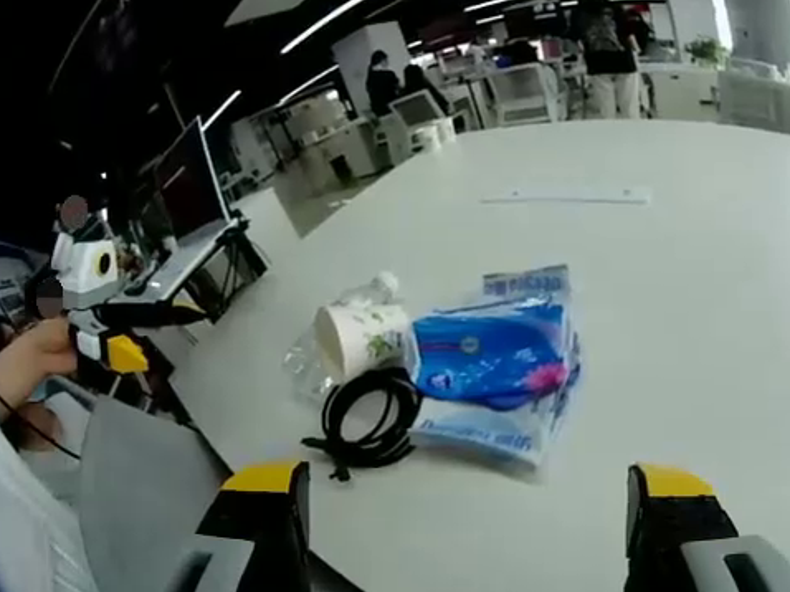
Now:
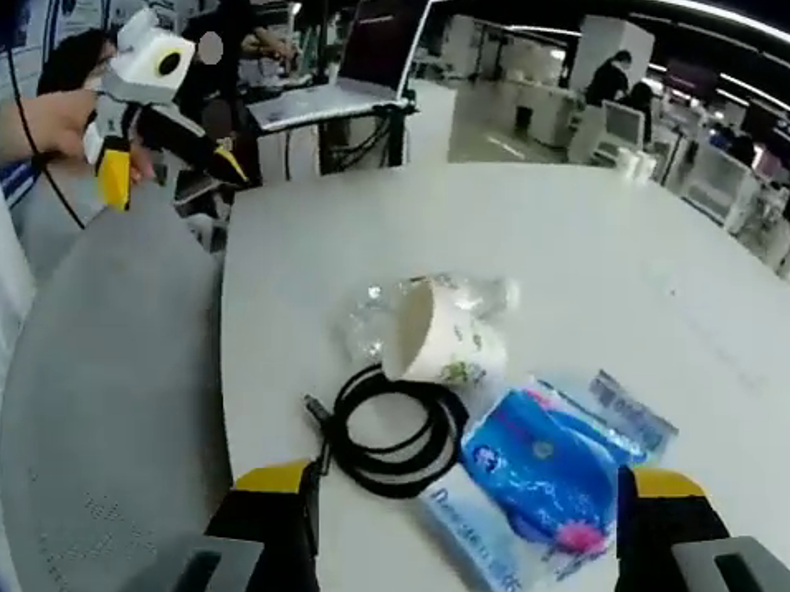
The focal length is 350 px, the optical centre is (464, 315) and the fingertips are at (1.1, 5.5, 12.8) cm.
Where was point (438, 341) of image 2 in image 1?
[348, 332]
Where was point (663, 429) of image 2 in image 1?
[554, 272]
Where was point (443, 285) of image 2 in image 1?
[336, 306]
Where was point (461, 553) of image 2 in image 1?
[468, 444]
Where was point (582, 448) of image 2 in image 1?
[497, 322]
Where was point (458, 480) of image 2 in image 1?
[432, 407]
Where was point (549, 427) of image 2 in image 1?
[461, 326]
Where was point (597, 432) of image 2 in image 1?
[505, 309]
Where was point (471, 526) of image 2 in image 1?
[462, 426]
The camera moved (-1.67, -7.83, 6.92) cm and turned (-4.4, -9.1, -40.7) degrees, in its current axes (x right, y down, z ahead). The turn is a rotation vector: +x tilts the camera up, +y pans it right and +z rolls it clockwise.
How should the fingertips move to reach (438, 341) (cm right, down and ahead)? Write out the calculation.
Same point in image 1: (348, 332)
Lens distortion: small
Without the rotation = (348, 332) rotated by (4.4, 9.1, 40.7) degrees = (427, 248)
Shift in y = 248 − 341 = -93 px
Pixels from centre = 248 − 315 = -67 px
Depth = (focal length × move down − pixels from centre × move ahead) ÷ shift = (350 × (-7.83) − (-67) × 6.92) ÷ (-93) = (-2740.5 − (-463.64)) ÷ (-93) = -2276.86 ÷ (-93) = 24.5 cm
Right of the camera = (x − centre x) × depth ÷ focal length = (438 − 464) × 24.5 ÷ 350 = -1.8 cm
Down from the camera = (y − centre y) × depth ÷ focal length = (341 − 315) × 24.5 ÷ 350 = 1.8 cm
Offset = (right, down, depth) − fingertips = (-1.8, 1.8, 24.5) − (1.1, 5.5, 12.8) = (-2.9, -3.7, 11.7) cm
Between the fingers? no
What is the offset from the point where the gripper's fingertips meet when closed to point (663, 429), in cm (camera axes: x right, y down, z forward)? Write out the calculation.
Same point in image 1: (554, 272)
Lens distortion: too large to triangulate
Estimated depth ≈ 26.2 cm
Right of the camera ≈ 17.6 cm
Down from the camera ≈ 10.0 cm
Offset = (right, down, depth) − fingertips = (17.6, 10.0, 26.2) − (1.1, 5.5, 12.8) = (16.5, 4.5, 13.4) cm
Between the fingers? no
